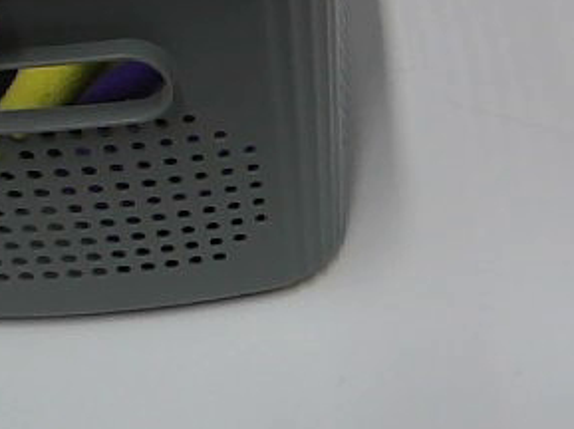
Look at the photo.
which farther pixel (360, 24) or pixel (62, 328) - pixel (360, 24)
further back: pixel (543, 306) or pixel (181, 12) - pixel (543, 306)
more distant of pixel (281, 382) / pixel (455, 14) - pixel (455, 14)
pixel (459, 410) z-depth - 38.9 centimetres
